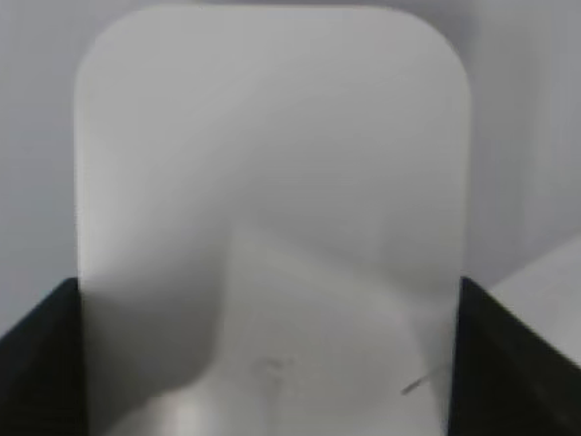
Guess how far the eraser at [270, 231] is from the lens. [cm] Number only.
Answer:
10
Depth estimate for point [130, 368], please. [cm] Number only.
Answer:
11
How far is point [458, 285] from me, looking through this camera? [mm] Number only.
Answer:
105
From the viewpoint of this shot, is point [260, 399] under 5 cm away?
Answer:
no
